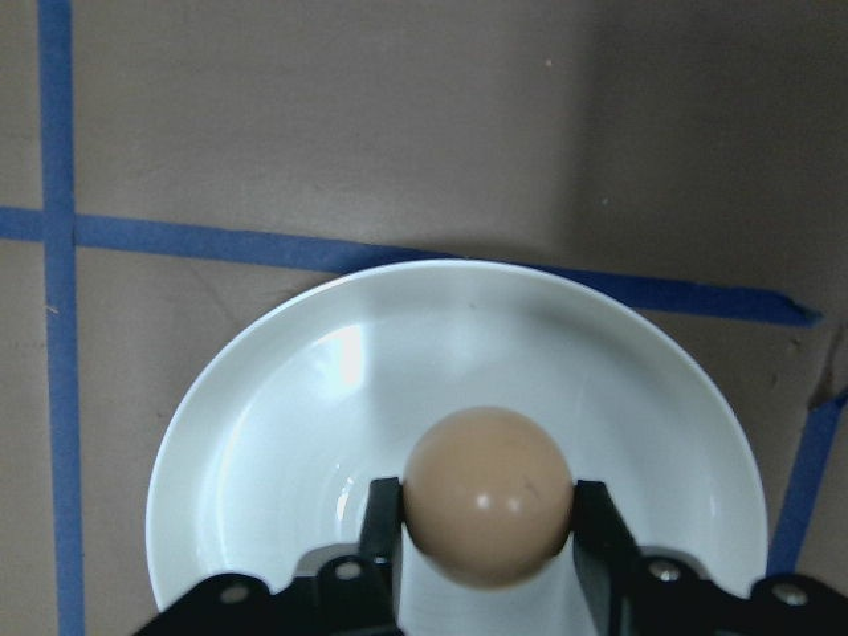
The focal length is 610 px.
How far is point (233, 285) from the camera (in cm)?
18.7
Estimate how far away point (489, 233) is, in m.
0.180
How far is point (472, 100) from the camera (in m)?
0.172
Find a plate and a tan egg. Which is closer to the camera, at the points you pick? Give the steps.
Plate: pixel (265, 436), depth ≈ 19.3 cm
Tan egg: pixel (489, 493), depth ≈ 13.0 cm
Depths: 13.0 < 19.3
Closer to the camera: tan egg
